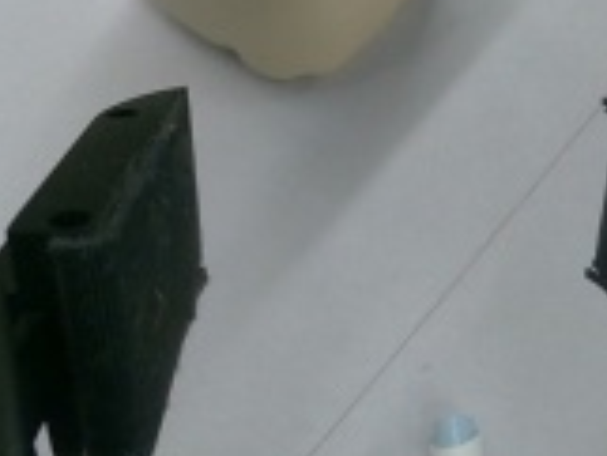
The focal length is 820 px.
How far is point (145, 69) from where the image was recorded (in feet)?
0.839

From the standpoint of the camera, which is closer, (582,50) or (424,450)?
(424,450)

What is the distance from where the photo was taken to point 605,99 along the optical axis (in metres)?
0.243

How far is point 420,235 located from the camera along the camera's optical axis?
226mm

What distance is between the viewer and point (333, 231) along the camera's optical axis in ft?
0.747

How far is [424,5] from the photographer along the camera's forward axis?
0.862 feet

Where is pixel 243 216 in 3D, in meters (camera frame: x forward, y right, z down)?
(0.231, -0.016, -0.003)

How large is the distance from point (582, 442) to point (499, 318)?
1.47 inches

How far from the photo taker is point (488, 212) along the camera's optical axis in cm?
22.9

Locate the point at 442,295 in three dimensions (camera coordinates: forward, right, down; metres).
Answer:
(0.218, 0.038, 0.018)

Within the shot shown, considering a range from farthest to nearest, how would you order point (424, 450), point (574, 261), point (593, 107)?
point (593, 107) > point (574, 261) > point (424, 450)

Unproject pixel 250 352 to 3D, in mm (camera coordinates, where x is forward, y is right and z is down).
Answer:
(213, -13, 32)

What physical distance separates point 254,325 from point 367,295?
0.031m

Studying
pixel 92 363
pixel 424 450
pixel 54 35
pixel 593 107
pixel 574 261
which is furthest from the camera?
pixel 54 35

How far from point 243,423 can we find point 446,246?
2.86 inches

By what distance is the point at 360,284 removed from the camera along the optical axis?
8.68 inches

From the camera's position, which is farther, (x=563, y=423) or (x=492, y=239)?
(x=492, y=239)

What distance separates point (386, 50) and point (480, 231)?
68 millimetres

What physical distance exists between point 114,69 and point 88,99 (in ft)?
0.043

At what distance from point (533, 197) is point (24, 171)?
0.146 metres

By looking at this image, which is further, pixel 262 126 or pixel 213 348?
pixel 262 126

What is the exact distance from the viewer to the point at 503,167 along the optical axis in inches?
9.25

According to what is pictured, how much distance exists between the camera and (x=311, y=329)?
215 millimetres
